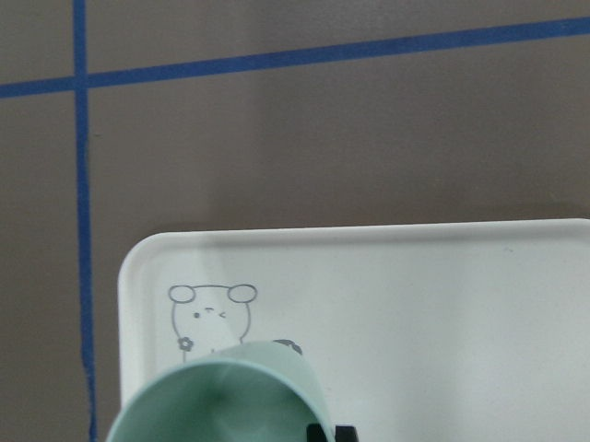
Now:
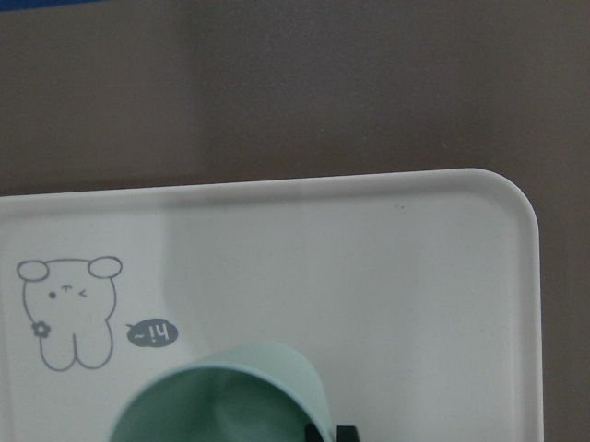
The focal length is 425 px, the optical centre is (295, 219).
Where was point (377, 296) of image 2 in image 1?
[485, 330]
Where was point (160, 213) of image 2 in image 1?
[291, 249]
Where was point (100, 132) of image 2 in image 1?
[242, 178]
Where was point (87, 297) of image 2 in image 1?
[225, 318]
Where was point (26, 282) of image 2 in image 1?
[175, 303]
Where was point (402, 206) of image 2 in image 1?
[510, 250]
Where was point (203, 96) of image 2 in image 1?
[330, 149]
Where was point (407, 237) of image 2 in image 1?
[515, 278]
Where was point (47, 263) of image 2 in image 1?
[194, 288]
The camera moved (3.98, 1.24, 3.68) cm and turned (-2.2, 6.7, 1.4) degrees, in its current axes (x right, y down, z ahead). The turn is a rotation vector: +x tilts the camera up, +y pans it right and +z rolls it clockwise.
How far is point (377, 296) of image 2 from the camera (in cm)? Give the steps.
In image 1: (485, 330)
Lens distortion: small
With the camera's turn undone = (485, 330) rotated by (2.2, -6.7, -1.4) degrees = (429, 304)
Disparity in x = 429 - 377 = 52 px
Pixels from centre = 429 - 295 = 134 px
Depth = (focal length * move right - pixels from centre * move ahead) / disparity = (425 * 3.98 - 134 * 3.68) / 52 = (1691.5 - 493.12) / 52 = 1198.38 / 52 = 23.0 cm
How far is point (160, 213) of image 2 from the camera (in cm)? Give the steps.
In image 1: (291, 249)
Lens distortion: small
With the camera's turn undone = (291, 249) rotated by (2.2, -6.7, -1.4) degrees = (242, 233)
Disparity in x = 242 - 160 = 82 px
Pixels from centre = 242 - 295 = -53 px
Depth = (focal length * move right - pixels from centre * move ahead) / disparity = (425 * 3.98 - (-53) * 3.68) / 82 = (1691.5 - (-195.04)) / 82 = 1886.54 / 82 = 23.0 cm
